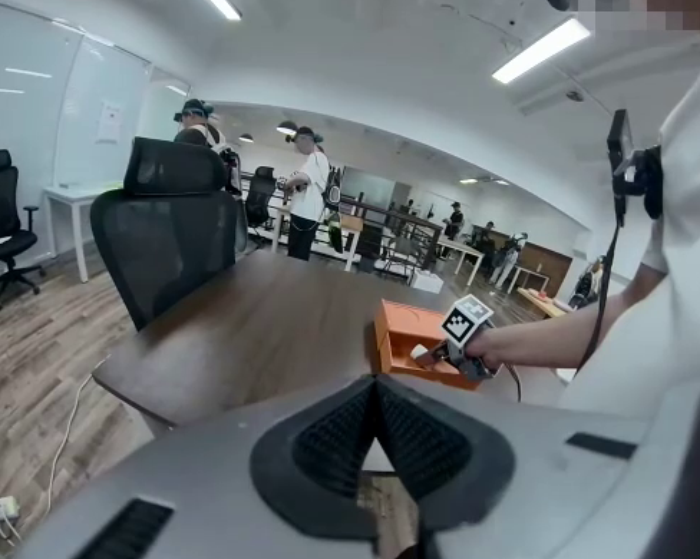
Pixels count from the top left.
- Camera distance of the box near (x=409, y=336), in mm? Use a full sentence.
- The estimated depth of the box near (x=409, y=336) from the camera is 526 millimetres.
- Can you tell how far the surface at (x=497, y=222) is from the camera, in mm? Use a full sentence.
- The depth of the surface at (x=497, y=222) is 4683 millimetres.
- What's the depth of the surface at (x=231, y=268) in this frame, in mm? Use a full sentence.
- The estimated depth of the surface at (x=231, y=268) from the camera is 732 millimetres.
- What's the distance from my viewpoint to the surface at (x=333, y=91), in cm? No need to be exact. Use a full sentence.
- Along the camera's viewing axis, the surface at (x=333, y=91) is 261 centimetres out.
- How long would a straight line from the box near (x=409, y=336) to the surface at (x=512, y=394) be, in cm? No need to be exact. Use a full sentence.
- The vector from the box near (x=409, y=336) to the surface at (x=512, y=394) has a length of 34 centimetres.
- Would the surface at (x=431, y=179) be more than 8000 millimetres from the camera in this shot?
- no
